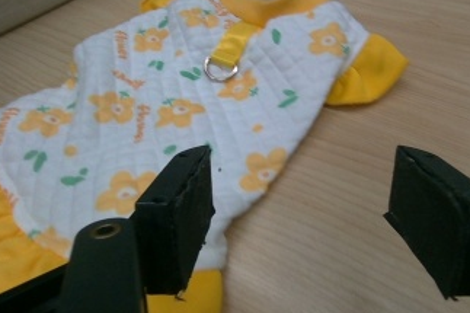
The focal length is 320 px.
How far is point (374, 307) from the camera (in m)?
0.132
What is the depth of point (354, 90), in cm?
20.7
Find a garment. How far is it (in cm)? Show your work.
Location: (79, 143)
Endpoints: (22, 242), (354, 19)
Apparent span = √((354 - 22)² + (242 - 19)²) = 400 px
Physical span ≈ 24.4 cm
Depth = focal length · physical span / apparent span = 320 · 24.4 / 400 = 19.5 cm
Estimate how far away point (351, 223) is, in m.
0.156
